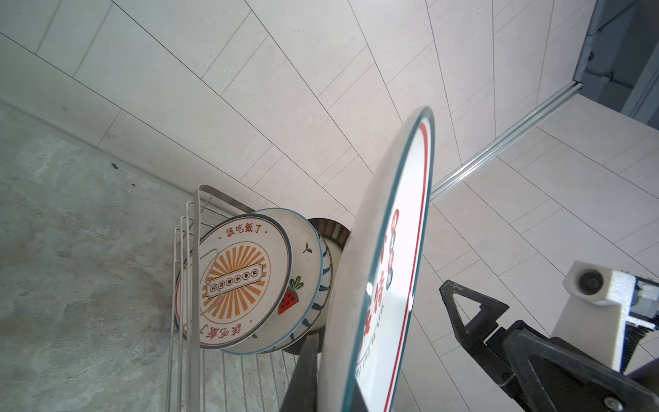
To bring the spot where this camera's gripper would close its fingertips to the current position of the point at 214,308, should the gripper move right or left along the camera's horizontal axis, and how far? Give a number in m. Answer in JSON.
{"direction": "left", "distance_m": 0.138}

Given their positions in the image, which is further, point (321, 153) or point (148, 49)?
point (321, 153)

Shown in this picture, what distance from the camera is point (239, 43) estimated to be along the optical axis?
381 millimetres

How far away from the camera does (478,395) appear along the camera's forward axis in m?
0.615

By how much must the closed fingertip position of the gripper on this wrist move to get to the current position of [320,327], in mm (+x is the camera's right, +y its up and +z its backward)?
(5, -113, -280)

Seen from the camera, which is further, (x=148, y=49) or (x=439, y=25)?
(x=439, y=25)

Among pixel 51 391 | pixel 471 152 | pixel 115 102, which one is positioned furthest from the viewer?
pixel 471 152

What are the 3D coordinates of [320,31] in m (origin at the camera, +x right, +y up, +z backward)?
(0.003, 0.312, -0.406)

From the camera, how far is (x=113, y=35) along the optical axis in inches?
12.82

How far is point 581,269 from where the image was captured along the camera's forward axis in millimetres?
217

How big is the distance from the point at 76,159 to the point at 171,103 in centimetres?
16.0

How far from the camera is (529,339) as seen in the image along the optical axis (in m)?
0.164

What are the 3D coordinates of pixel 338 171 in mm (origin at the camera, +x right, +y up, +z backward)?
(56, 127, -649)

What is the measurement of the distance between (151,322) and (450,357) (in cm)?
75.9

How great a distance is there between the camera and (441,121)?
646mm

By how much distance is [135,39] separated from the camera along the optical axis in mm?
336

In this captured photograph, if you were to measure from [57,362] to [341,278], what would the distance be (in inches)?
12.27

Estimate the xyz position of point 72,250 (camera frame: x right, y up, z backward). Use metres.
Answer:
(-0.296, -0.034, -0.276)

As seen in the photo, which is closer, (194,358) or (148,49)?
(194,358)

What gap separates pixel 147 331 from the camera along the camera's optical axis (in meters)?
0.288

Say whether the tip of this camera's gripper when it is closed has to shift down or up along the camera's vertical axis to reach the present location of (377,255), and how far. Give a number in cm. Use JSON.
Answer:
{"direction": "up", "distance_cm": 4.1}

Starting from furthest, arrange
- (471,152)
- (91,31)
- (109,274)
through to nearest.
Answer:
1. (471,152)
2. (91,31)
3. (109,274)

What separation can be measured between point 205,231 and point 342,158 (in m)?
0.375

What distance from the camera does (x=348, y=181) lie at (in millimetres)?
688

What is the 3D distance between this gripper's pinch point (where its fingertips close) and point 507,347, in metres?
0.160

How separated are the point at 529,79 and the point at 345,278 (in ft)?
2.985

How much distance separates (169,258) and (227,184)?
22.9 centimetres
